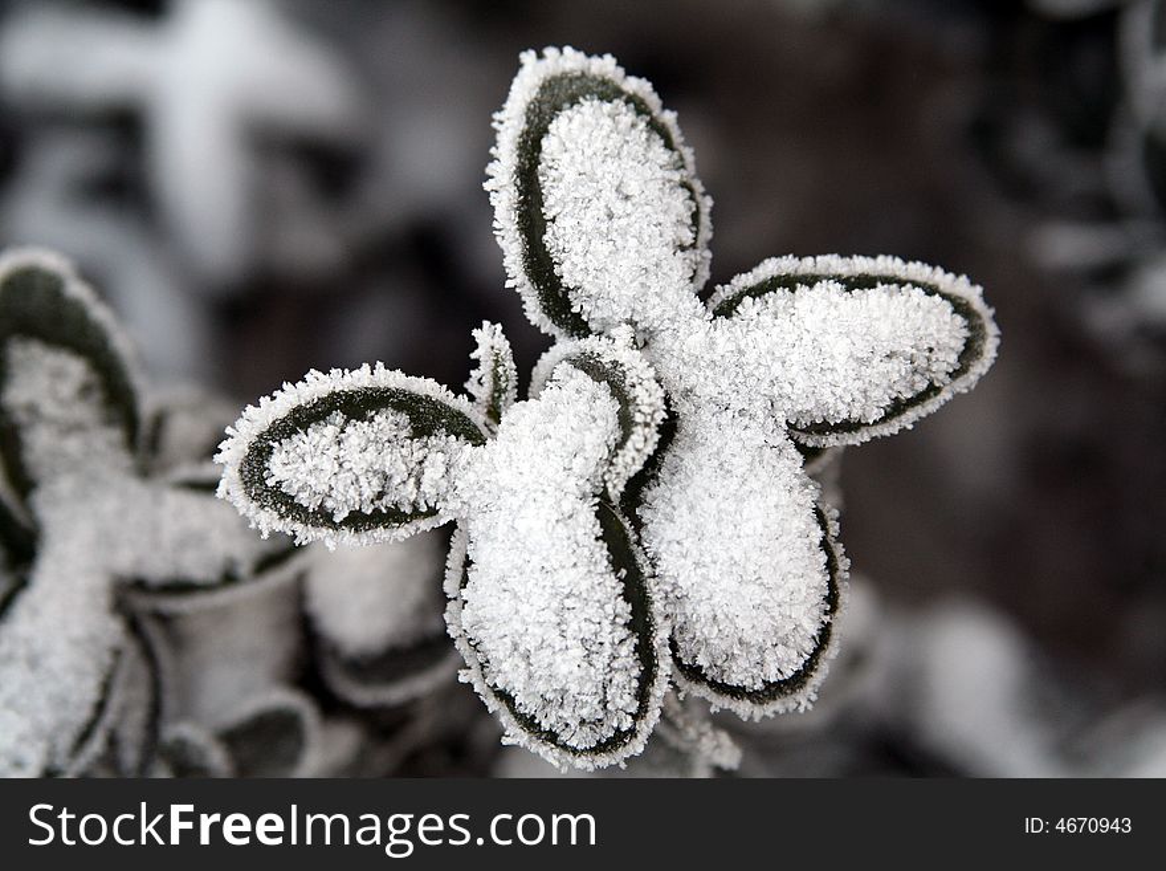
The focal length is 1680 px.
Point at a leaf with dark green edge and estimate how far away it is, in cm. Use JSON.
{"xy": [529, 191], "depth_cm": 11.2}
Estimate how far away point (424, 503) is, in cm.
11.1
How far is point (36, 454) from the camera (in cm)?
13.7
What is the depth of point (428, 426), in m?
0.112
